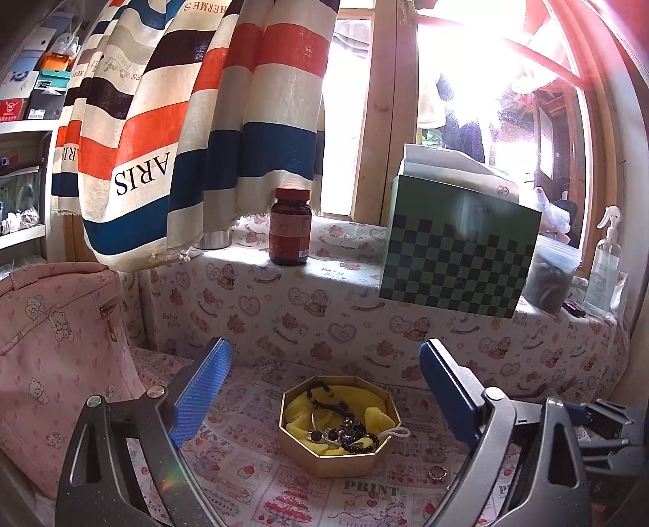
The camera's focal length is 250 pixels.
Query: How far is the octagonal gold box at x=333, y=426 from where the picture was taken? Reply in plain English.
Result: Estimated at 23.8 centimetres.
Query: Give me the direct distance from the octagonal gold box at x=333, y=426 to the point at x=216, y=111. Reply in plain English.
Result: Best guess: 36.4 centimetres.
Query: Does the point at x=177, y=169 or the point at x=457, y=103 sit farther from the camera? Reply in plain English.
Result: The point at x=457, y=103 is more distant.
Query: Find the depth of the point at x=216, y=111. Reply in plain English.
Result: Roughly 20.7 centimetres from the viewpoint.
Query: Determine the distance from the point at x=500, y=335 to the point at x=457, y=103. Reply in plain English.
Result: approx 77.4 centimetres
